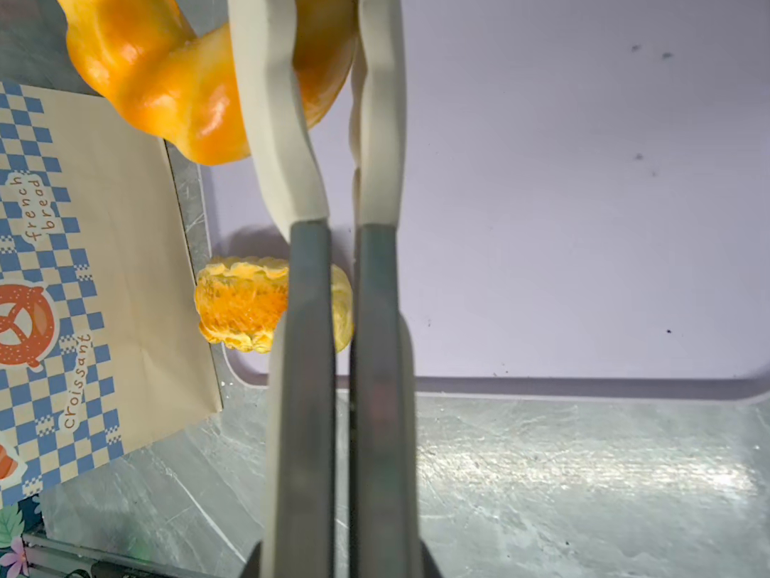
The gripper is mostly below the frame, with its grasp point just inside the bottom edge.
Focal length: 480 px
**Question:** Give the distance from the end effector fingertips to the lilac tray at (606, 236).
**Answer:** About 23cm

